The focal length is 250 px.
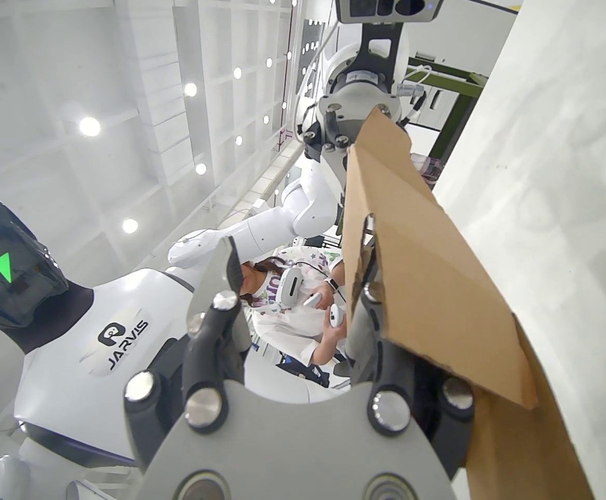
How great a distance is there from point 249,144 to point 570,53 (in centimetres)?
665.5

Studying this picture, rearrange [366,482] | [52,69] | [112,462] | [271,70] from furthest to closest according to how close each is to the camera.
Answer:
1. [271,70]
2. [52,69]
3. [112,462]
4. [366,482]

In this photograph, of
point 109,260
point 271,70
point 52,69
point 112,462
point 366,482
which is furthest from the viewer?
point 271,70

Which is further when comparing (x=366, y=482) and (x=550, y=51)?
(x=550, y=51)

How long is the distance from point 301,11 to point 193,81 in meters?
3.063

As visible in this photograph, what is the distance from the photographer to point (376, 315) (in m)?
0.075

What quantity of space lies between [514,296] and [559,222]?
0.286 feet

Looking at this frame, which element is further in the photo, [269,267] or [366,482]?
[269,267]

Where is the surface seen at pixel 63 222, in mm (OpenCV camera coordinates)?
(-3450, -391, 3456)

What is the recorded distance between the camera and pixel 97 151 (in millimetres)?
3551

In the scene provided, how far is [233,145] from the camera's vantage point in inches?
222.61

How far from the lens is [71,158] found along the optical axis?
10.589 ft

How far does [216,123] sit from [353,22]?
5.700m

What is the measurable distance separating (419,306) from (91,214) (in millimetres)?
4970

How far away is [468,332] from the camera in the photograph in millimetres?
78

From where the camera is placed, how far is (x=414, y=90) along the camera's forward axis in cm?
23.8

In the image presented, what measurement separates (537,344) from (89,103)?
15.882 feet

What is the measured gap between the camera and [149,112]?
389.5 cm

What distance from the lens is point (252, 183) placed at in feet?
21.590

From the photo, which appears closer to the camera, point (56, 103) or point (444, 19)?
point (444, 19)

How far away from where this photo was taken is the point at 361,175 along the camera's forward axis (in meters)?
0.113

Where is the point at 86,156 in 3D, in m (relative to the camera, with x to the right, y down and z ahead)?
(-3.152, -1.355, 3.437)

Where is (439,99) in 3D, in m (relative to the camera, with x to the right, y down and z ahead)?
(0.707, -0.782, 1.183)
